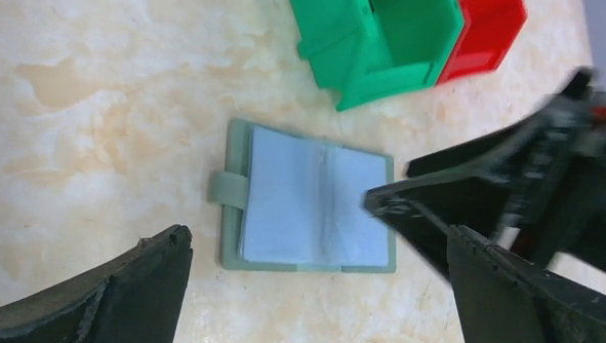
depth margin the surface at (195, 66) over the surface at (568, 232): 12 centimeters
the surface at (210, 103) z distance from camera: 31 centimeters
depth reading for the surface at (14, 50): 25 centimeters
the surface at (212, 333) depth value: 28 centimeters
